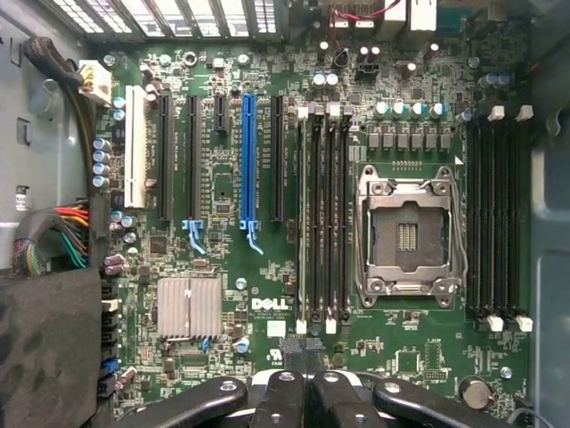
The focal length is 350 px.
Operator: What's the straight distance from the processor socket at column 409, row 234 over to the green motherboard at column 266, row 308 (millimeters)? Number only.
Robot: 117
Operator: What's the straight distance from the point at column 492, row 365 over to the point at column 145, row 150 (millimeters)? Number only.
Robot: 300
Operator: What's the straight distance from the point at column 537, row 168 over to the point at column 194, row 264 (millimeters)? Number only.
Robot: 260
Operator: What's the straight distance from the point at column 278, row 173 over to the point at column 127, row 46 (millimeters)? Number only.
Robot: 148
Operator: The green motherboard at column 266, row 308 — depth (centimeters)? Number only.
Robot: 25.7
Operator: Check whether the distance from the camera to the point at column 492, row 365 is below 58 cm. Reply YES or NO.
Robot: YES
